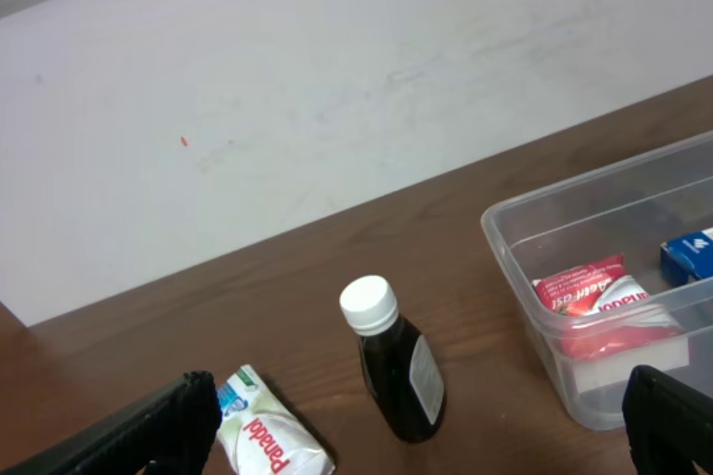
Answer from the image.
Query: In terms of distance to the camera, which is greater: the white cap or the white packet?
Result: the white packet
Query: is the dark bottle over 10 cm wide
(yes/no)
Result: no
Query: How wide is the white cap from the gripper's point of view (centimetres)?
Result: 2.9 cm
